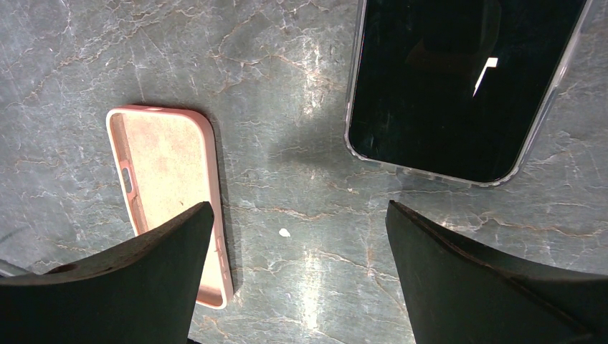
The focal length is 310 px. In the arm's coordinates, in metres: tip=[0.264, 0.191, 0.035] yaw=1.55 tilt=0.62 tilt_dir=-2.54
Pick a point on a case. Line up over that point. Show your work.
Case: at (161, 137)
Where the gripper would land: (317, 187)
Error right in the image ≈ -0.104 m
Error up in the image ≈ 0.019 m
Image right, in the arm's axes = (cos(yaw), sin(yaw)) = (cos(1.55), sin(1.55)) = (0.021, 1.000)
Image up, in the arm's axes = (-sin(yaw), cos(yaw)) = (-1.000, 0.021)
Move = error right * image right + error up * image up = -0.104 * (0.021, 1.000) + 0.019 * (-1.000, 0.021) = (-0.021, -0.104) m
Target = tip + move = (0.264, 0.191) + (-0.021, -0.104) = (0.243, 0.087) m
Distance to move = sqrt((-0.021)^2 + (-0.104)^2) = 0.106 m
Lined up before the move (within 0.02 m)? 0.106 >= 0.02, so no
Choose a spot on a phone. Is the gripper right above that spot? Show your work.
Phone: at (461, 61)
Where the gripper would land: (317, 187)
Error right in the image ≈ 0.061 m
Error up in the image ≈ 0.067 m
Image right, in the arm's axes = (cos(yaw), sin(yaw)) = (cos(1.55), sin(1.55)) = (0.021, 1.000)
Image up, in the arm's axes = (-sin(yaw), cos(yaw)) = (-1.000, 0.021)
Move = error right * image right + error up * image up = 0.061 * (0.021, 1.000) + 0.067 * (-1.000, 0.021) = (-0.066, 0.062) m
Target = tip + move = (0.264, 0.191) + (-0.066, 0.062) = (0.198, 0.253) m
Distance to move = sqrt((-0.066)^2 + 0.062^2) = 0.091 m
Lined up (within 0.02 m)? 0.091 >= 0.02, so no
